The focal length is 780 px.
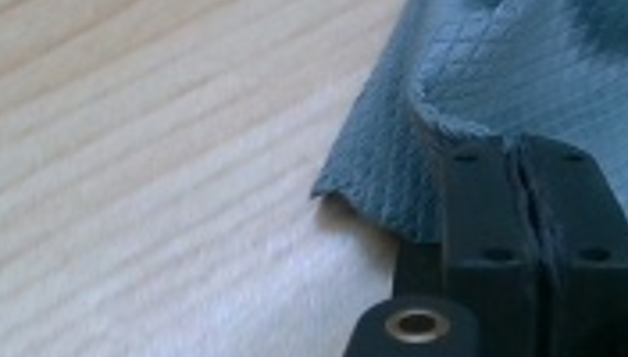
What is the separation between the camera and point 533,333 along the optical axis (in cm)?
7.6

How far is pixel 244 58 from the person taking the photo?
0.503 ft

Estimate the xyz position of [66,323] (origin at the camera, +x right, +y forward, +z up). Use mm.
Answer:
(-38, 129, -23)

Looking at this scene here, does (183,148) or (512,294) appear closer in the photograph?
(512,294)

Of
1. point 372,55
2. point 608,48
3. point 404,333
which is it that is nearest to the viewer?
point 404,333

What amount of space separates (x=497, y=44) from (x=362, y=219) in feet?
0.113

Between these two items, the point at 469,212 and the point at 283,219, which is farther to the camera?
the point at 283,219

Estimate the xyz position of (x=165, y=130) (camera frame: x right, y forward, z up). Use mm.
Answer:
(-26, 147, 9)

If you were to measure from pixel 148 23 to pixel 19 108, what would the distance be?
2.9 cm

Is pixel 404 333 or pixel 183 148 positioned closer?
pixel 404 333

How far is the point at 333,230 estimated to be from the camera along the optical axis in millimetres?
128

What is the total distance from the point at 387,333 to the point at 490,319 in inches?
0.47

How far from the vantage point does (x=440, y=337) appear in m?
0.070

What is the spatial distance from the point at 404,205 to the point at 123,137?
0.059 metres

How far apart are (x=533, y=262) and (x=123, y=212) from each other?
82 mm

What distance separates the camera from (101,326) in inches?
5.06

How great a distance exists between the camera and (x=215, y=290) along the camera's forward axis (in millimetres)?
129

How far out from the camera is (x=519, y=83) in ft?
0.395

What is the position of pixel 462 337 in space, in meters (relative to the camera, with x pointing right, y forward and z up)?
(0.014, 0.070, -0.014)

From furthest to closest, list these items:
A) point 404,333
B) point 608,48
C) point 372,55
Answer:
point 372,55, point 608,48, point 404,333

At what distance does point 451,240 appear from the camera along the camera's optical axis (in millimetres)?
80

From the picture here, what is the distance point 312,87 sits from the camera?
148mm
